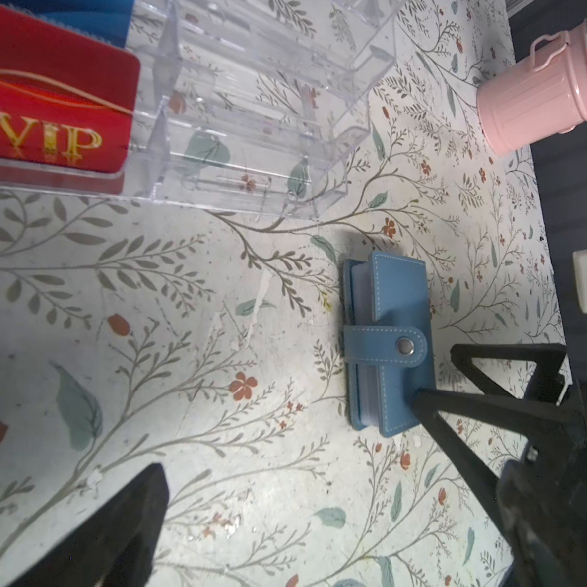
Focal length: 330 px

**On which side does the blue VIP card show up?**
Left.

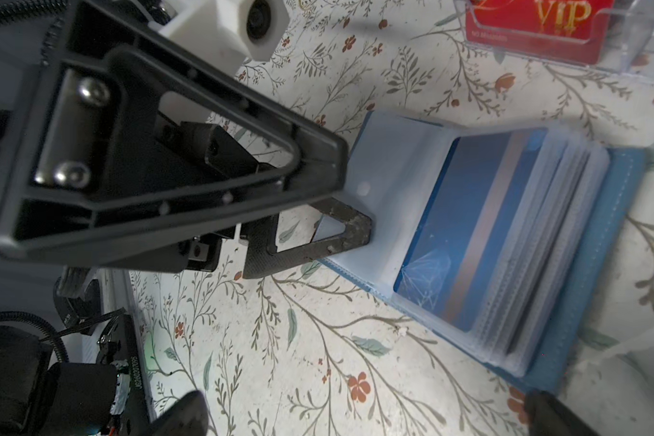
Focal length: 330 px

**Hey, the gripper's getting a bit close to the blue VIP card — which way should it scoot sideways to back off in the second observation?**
Left.

